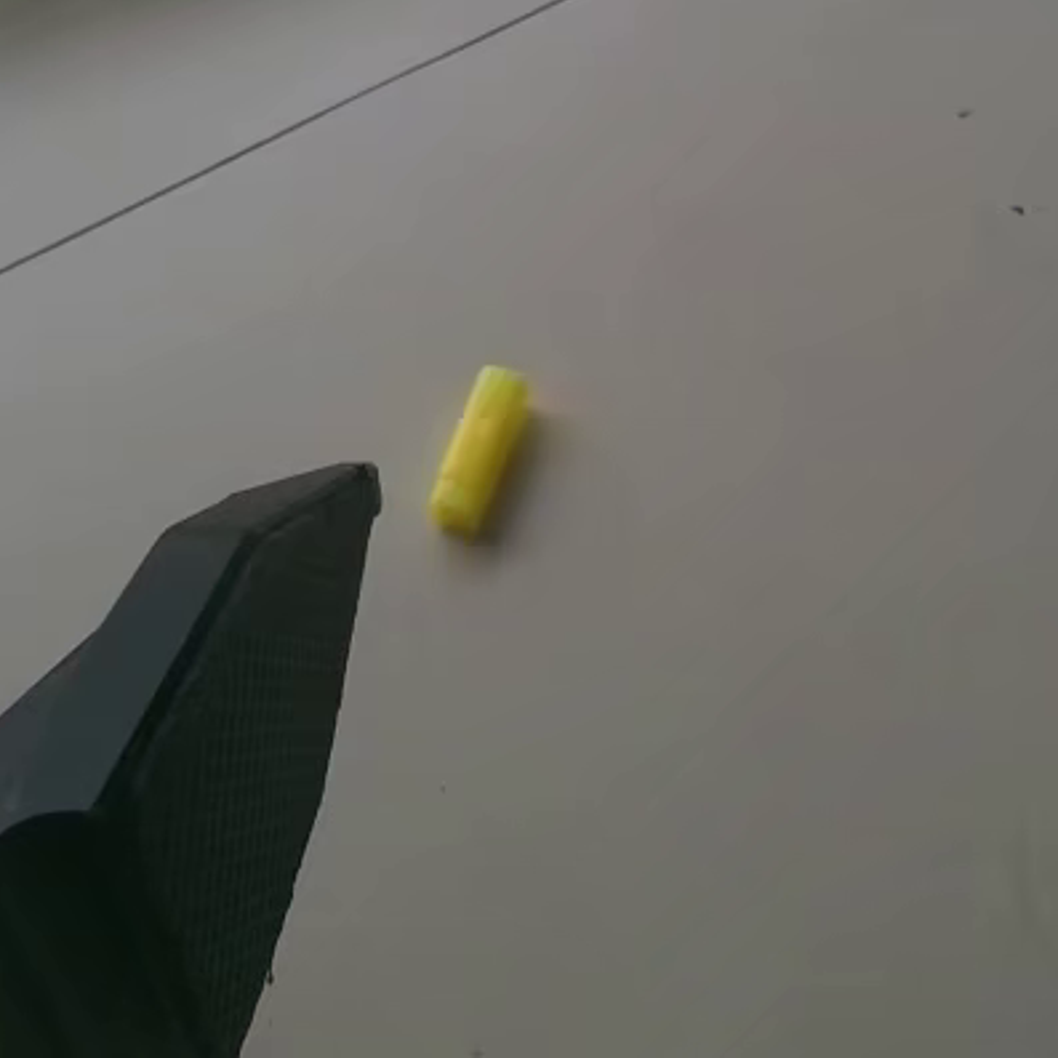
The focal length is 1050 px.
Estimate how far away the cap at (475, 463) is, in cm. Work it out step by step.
Real size ≈ 3.4 cm
Edge pixels: (448, 529), (514, 372)
Size in the image = sqrt((514 - 448)^2 + (529 - 372)^2) = 170 px
Distance from the camera = focal length * real size / size in the image = 1050 * 3.4 / 170 = 21.0 cm
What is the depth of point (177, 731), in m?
0.061
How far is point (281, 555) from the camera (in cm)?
7.7
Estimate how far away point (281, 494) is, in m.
0.085
